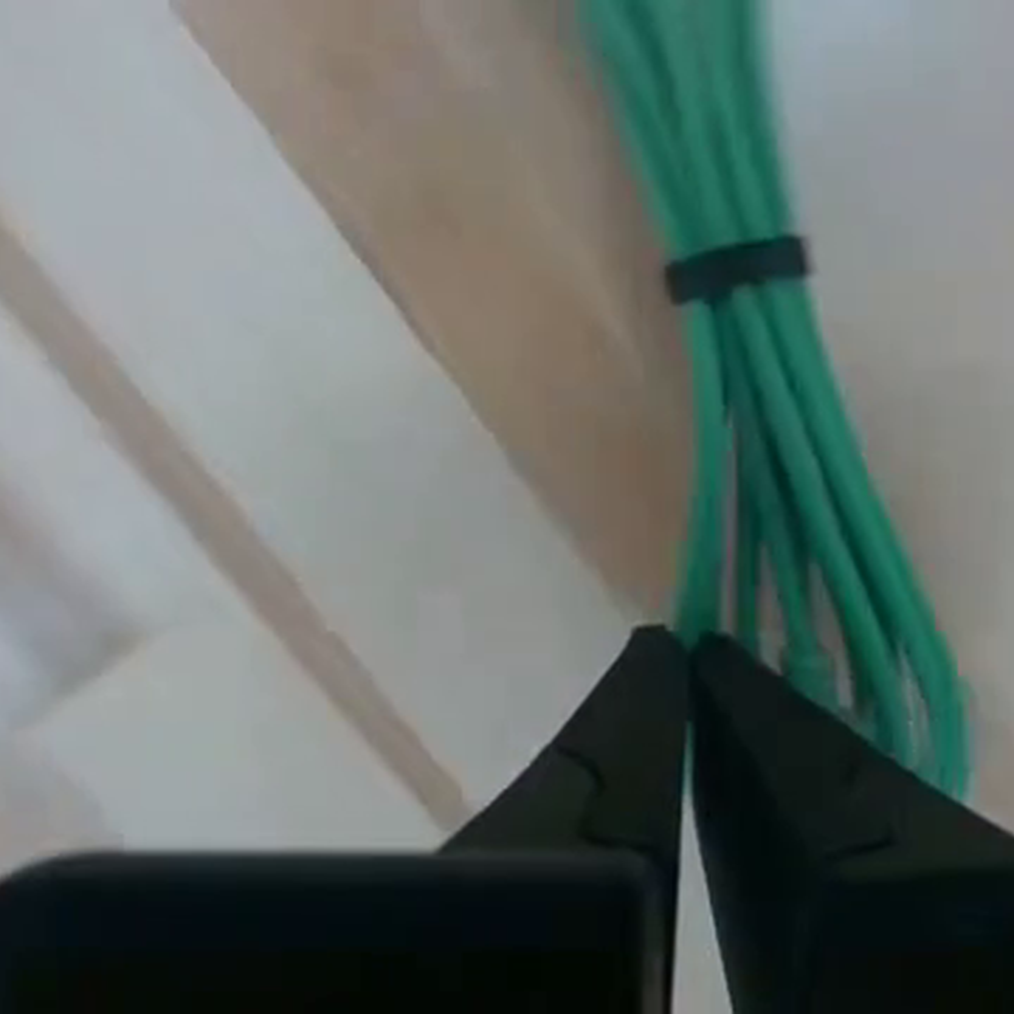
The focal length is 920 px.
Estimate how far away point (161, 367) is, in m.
0.140
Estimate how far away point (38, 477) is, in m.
0.149
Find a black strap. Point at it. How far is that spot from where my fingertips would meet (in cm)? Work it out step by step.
Where the fingertips would meet: at (688, 670), depth ≈ 10.9 cm
Black strap: at (714, 271), depth ≈ 10.8 cm
Ahead = object depth − fingertip depth = 10.8 − 10.9 = -0.1 cm
Right of the fingertips ≈ 0.3 cm
Down from the fingertips ≈ -4.7 cm
Distance = √(ahead² + right² + down²) = √((-0.1)² + 0.3² + (-4.7)²) = 4.7 cm
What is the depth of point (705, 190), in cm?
10.8
